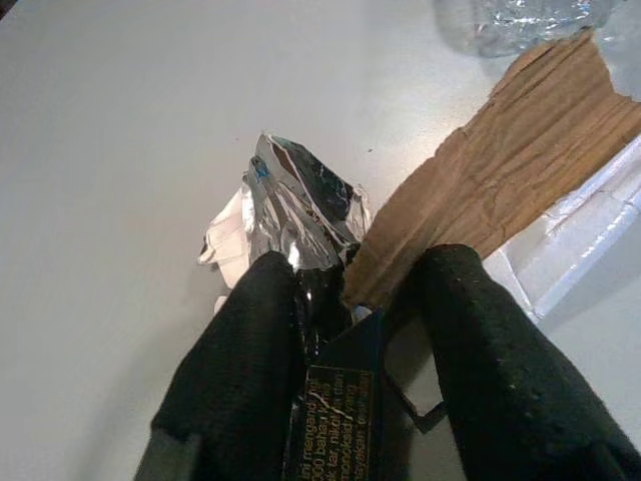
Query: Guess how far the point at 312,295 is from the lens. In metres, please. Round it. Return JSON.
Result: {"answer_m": 0.10}
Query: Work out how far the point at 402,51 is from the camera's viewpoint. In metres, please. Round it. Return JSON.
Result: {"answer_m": 0.15}
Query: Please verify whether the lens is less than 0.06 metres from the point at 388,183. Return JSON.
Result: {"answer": false}
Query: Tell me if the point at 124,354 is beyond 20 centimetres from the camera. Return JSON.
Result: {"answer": false}
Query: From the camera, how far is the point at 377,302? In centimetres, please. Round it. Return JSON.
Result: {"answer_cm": 10}
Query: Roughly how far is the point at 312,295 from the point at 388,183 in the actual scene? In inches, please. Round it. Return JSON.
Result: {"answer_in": 2}
